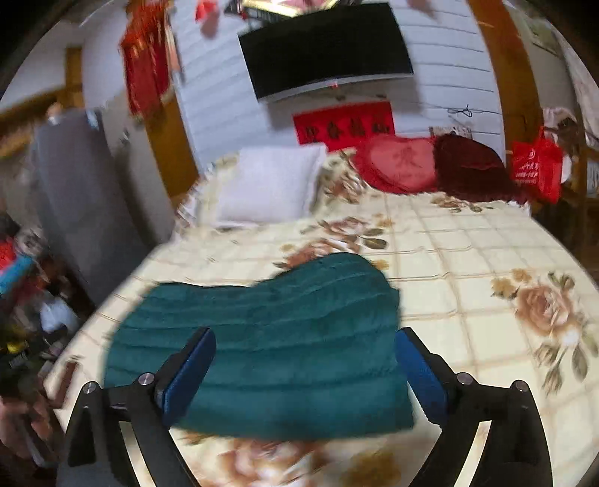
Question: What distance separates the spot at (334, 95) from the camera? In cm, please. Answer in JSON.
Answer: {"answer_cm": 88.7}

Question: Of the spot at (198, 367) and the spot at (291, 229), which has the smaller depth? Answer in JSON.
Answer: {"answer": "spot at (198, 367)"}

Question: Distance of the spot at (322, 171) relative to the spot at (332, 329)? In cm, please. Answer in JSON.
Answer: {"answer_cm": 91.2}

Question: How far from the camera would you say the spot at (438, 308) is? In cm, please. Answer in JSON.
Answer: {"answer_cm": 32.4}

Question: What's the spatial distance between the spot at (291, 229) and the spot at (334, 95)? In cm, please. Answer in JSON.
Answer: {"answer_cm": 74.9}

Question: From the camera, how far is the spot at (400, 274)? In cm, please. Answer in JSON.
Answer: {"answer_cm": 42.3}

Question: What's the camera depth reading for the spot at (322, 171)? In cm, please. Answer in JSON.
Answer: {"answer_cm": 99.8}

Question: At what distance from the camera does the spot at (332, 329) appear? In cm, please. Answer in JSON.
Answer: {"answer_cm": 24.0}

